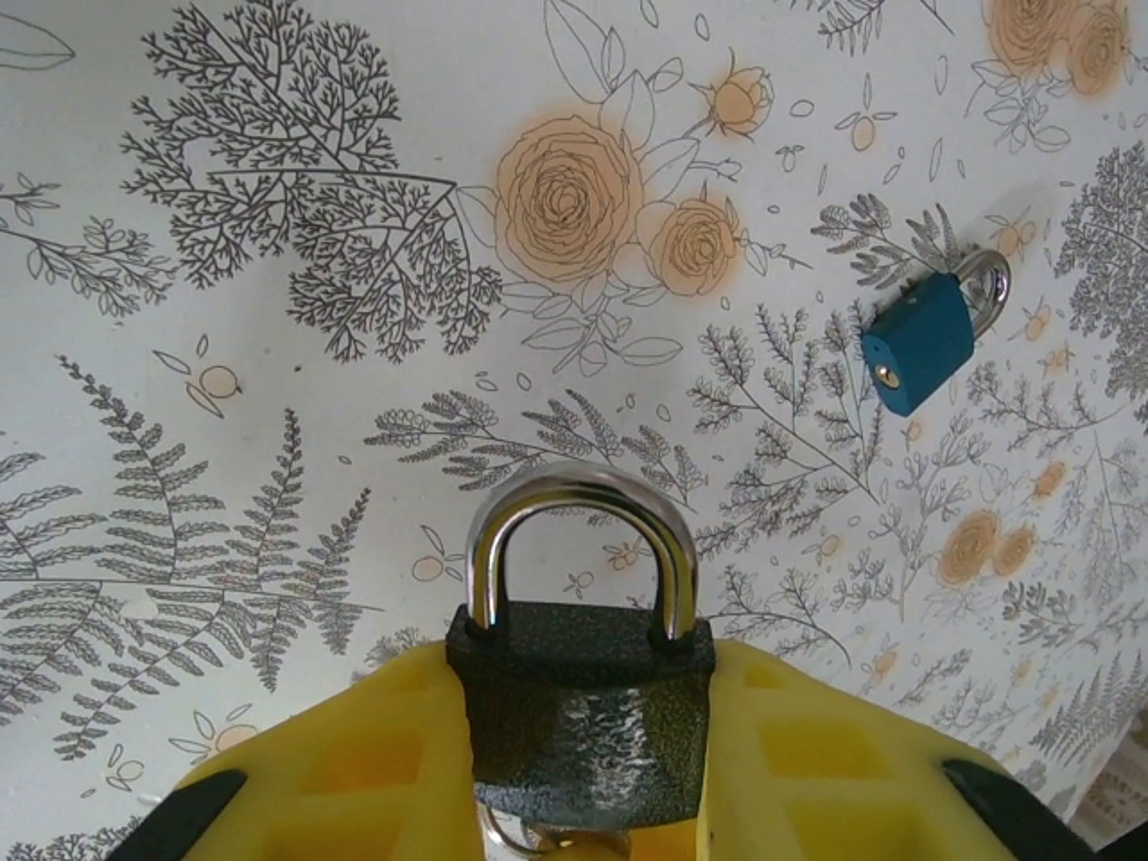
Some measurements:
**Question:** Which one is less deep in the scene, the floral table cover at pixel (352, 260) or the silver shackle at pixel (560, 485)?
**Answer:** silver shackle

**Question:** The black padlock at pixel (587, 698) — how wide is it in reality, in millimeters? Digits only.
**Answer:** 33

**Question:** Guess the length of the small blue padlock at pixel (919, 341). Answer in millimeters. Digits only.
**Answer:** 64

